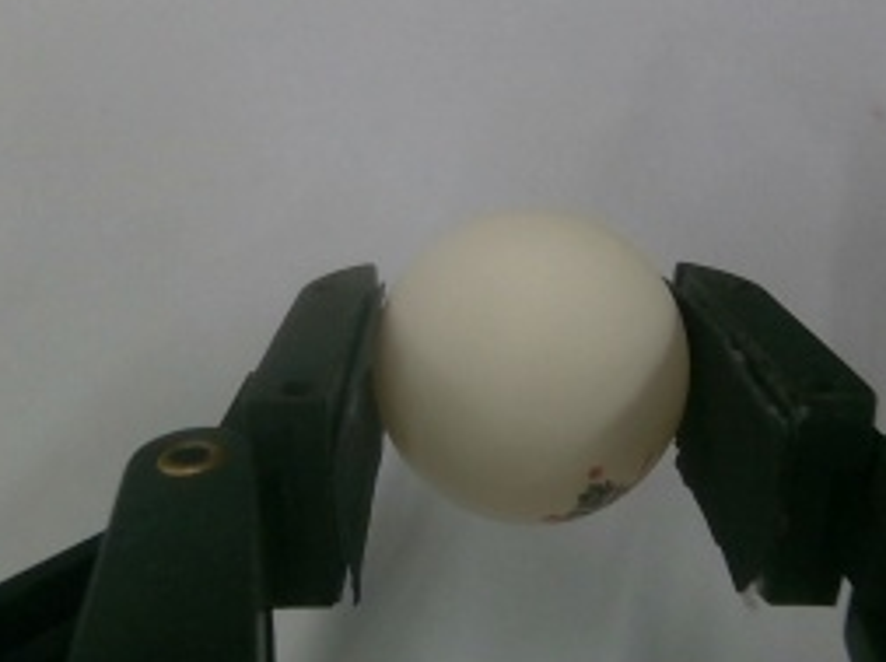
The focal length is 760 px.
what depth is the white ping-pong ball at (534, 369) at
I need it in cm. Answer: around 6.8 centimeters
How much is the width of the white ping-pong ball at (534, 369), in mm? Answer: around 32 millimeters
